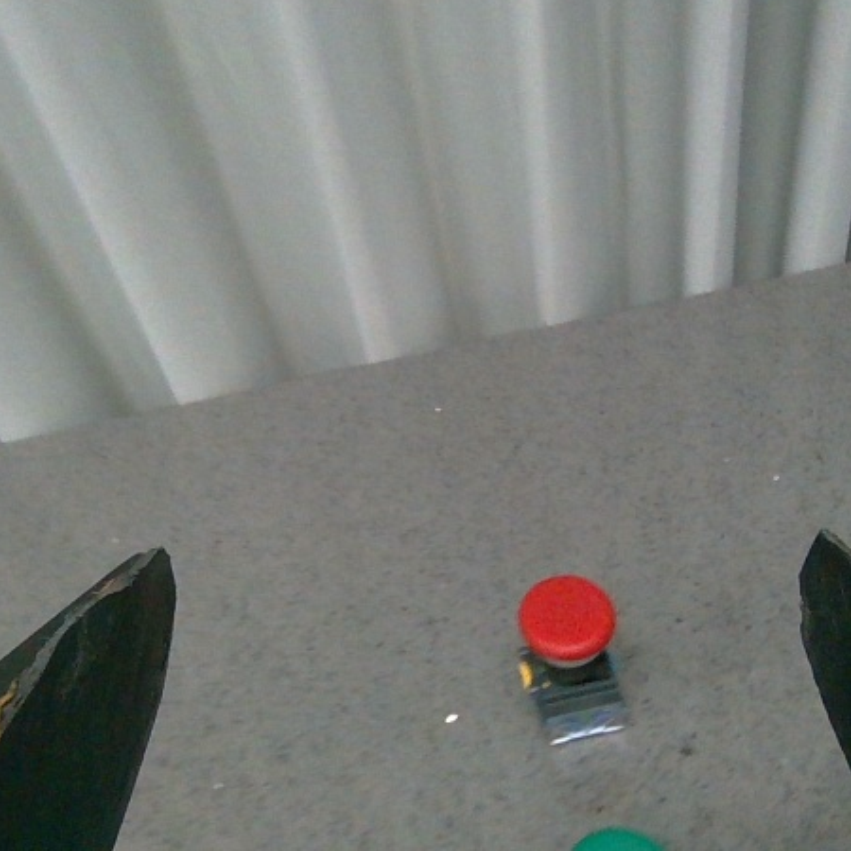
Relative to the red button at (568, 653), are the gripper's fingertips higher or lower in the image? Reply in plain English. In the image, the gripper's fingertips appear higher than the red button at (568, 653).
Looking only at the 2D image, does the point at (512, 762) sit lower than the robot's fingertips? Yes.
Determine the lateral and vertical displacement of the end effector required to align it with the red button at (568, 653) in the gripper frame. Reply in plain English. 5.3 centimetres to the right and 15.3 centimetres down to line up with the red button at (568, 653).
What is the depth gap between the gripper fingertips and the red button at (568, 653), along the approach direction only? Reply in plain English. It's 12.2 centimetres.
